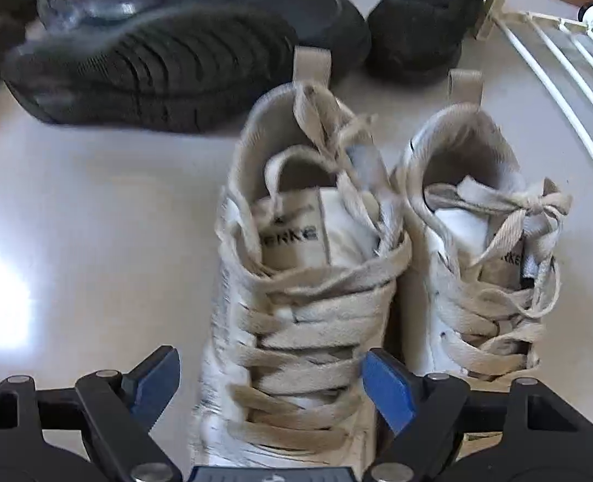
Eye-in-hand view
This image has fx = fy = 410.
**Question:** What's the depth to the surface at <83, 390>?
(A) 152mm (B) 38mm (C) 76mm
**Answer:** C

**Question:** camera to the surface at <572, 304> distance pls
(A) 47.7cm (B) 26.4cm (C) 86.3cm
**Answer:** B

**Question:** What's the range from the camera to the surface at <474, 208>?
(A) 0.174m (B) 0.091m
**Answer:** A

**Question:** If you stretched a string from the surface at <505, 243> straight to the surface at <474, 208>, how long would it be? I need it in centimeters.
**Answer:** 2.3cm

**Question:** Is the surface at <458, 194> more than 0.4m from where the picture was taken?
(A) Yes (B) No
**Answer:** B

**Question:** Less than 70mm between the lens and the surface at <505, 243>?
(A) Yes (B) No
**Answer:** B

